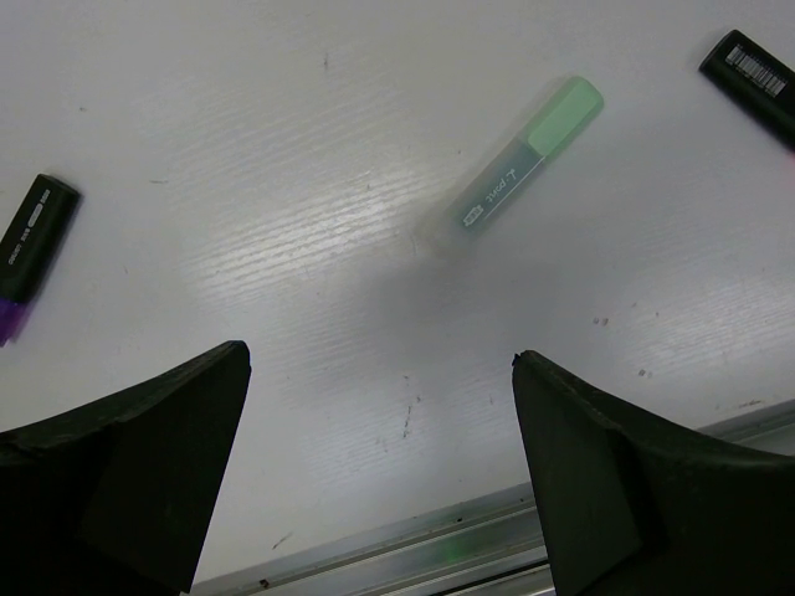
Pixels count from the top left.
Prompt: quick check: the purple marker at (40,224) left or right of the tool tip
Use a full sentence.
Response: The purple marker at (40,224) is positioned to the gripper's left.

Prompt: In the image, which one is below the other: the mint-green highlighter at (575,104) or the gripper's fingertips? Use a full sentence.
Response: The gripper's fingertips appear below the mint-green highlighter at (575,104) in the image.

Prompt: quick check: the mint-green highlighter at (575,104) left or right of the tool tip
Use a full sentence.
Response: The mint-green highlighter at (575,104) is positioned to the gripper's right.

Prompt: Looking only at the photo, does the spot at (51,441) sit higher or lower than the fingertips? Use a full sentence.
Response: In the photo, the spot at (51,441) appears lower than the fingertips.

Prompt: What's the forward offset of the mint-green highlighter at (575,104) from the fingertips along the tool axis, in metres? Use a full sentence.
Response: To be level with the mint-green highlighter at (575,104), the gripper must still advance 0.157 metres.

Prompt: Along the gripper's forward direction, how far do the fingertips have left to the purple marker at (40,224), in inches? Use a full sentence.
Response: The gripper's remaining advance to be level with the purple marker at (40,224) is 4.8 inches.

